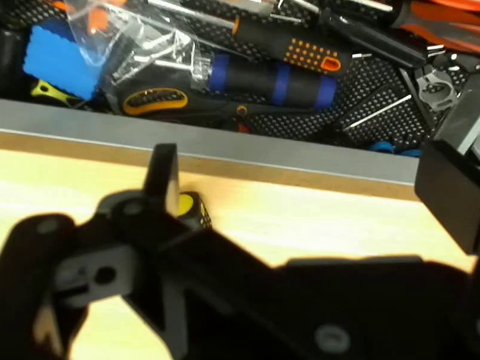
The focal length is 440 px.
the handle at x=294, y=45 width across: 0.037m
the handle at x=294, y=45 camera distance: 0.437m
